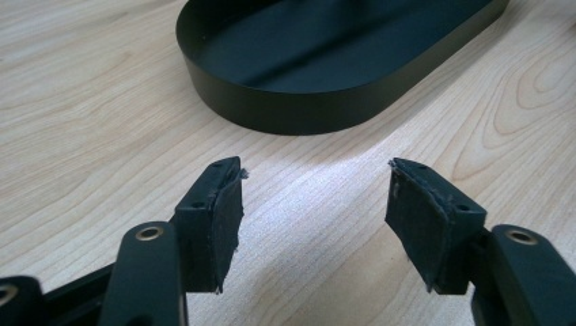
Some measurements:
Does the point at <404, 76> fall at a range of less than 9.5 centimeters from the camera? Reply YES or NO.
NO.
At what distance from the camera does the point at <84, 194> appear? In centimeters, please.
14.6 centimeters from the camera.
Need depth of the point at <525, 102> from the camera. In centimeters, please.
It's about 17.6 centimeters away.
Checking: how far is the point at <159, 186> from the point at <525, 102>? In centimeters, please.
~21.4 centimeters
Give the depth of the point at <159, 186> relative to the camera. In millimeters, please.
Estimated at 148 millimeters.
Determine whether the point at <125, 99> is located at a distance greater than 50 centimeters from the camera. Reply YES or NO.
NO.
